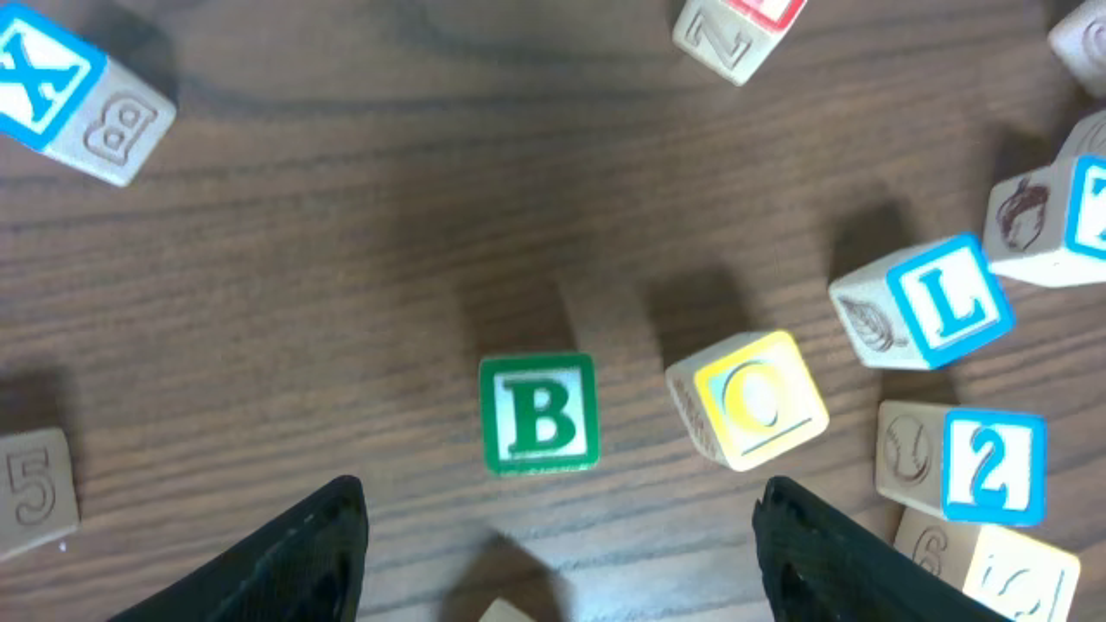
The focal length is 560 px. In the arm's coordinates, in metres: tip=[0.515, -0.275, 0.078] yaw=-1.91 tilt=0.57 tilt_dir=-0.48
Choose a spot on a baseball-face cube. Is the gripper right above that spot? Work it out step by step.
Baseball-face cube: at (1015, 572)
Spot straight below the gripper: (536, 465)
Error right in the image ≈ 0.129 m
Error up in the image ≈ -0.030 m
Image right, in the arm's axes = (cos(yaw), sin(yaw)) = (cos(-1.91), sin(-1.91)) = (-0.333, -0.943)
Image up, in the arm's axes = (-sin(yaw), cos(yaw)) = (0.943, -0.333)
Move = error right * image right + error up * image up = 0.129 * (-0.333, -0.943) + (-0.030) * (0.943, -0.333) = (-0.071, -0.112) m
New position = tip + move = (0.515, -0.275) + (-0.071, -0.112) = (0.444, -0.387) m
Distance to move = sqrt((-0.071)^2 + (-0.112)^2) = 0.133 m
Lined up (within 0.02 m)? 0.133 >= 0.02, so no
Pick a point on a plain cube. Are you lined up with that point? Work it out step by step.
Plain cube: at (40, 519)
Spot straight below the gripper: (536, 465)
Error right in the image ≈ -0.132 m
Error up in the image ≈ -0.017 m
Image right, in the arm's axes = (cos(yaw), sin(yaw)) = (cos(-1.91), sin(-1.91)) = (-0.333, -0.943)
Image up, in the arm's axes = (-sin(yaw), cos(yaw)) = (0.943, -0.333)
Move = error right * image right + error up * image up = -0.132 * (-0.333, -0.943) + (-0.017) * (0.943, -0.333) = (0.028, 0.130) m
New position = tip + move = (0.515, -0.275) + (0.028, 0.130) = (0.543, -0.145) m
Distance to move = sqrt(0.028^2 + 0.130^2) = 0.133 m
Lined up (within 0.02 m)? 0.133 >= 0.02, so no
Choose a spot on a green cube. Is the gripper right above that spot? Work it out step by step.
Green cube: at (540, 403)
Spot straight below the gripper: (536, 465)
Error right in the image ≈ 0.001 m
Error up in the image ≈ 0.016 m
Image right, in the arm's axes = (cos(yaw), sin(yaw)) = (cos(-1.91), sin(-1.91)) = (-0.333, -0.943)
Image up, in the arm's axes = (-sin(yaw), cos(yaw)) = (0.943, -0.333)
Move = error right * image right + error up * image up = 0.001 * (-0.333, -0.943) + 0.016 * (0.943, -0.333) = (0.015, -0.006) m
New position = tip + move = (0.515, -0.275) + (0.015, -0.006) = (0.530, -0.281) m
Distance to move = sqrt(0.015^2 + (-0.006)^2) = 0.016 m
Lined up (within 0.02 m)? 0.016 < 0.02, so yes
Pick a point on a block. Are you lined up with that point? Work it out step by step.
Block: at (923, 308)
Spot straight below the gripper: (536, 465)
Error right in the image ≈ 0.107 m
Error up in the image ≈ 0.042 m
Image right, in the arm's axes = (cos(yaw), sin(yaw)) = (cos(-1.91), sin(-1.91)) = (-0.333, -0.943)
Image up, in the arm's axes = (-sin(yaw), cos(yaw)) = (0.943, -0.333)
Move = error right * image right + error up * image up = 0.107 * (-0.333, -0.943) + 0.042 * (0.943, -0.333) = (0.004, -0.115) m
New position = tip + move = (0.515, -0.275) + (0.004, -0.115) = (0.519, -0.390) m
Distance to move = sqrt(0.004^2 + (-0.115)^2) = 0.115 m
Lined up (within 0.02 m)? 0.115 >= 0.02, so no
